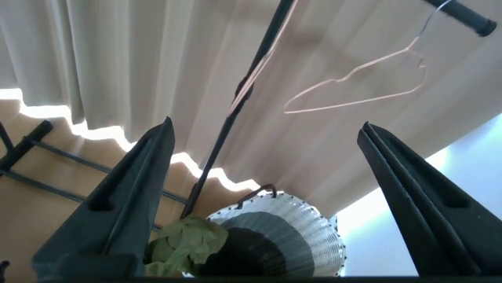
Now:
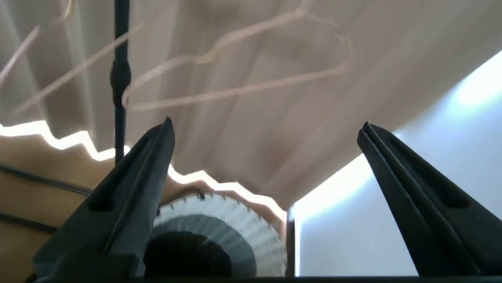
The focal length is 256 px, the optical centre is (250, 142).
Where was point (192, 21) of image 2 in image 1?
[276, 46]
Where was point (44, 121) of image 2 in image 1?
[122, 125]
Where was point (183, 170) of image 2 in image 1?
[236, 178]
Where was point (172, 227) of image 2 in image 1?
[237, 223]
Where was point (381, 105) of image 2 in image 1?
[430, 122]
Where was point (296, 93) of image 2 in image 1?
[352, 109]
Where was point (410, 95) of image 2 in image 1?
[458, 113]
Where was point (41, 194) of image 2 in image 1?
hidden
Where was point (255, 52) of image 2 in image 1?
[323, 72]
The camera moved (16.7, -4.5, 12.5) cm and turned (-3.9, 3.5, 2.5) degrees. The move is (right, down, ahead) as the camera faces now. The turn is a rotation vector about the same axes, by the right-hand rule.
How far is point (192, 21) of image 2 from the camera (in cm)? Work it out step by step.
In image 1: (276, 46)
Lens distortion: small
Corrected for the turn = (276, 46) rotated by (3.9, -3.5, -2.5) degrees = (256, 25)
Shift in x = 256 - 192 = 64 px
Pixels from centre = 256 - 250 = 6 px
Depth = (focal length * move right - pixels from centre * move ahead) / shift = (256 * 16.7 - 6 * 12.5) / 64 = (4275.2 - 75) / 64 = 4200.2 / 64 = 65.6 cm
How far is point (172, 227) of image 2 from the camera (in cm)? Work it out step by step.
In image 1: (237, 223)
Lens distortion: small
Corrected for the turn = (237, 223) rotated by (3.9, -3.5, -2.5) degrees = (225, 205)
Shift in x = 225 - 172 = 53 px
Pixels from centre = 225 - 250 = -25 px
Depth = (focal length * move right - pixels from centre * move ahead) / shift = (256 * 16.7 - (-25) * 12.5) / 53 = (4275.2 - (-312.5)) / 53 = 4587.7 / 53 = 86.6 cm
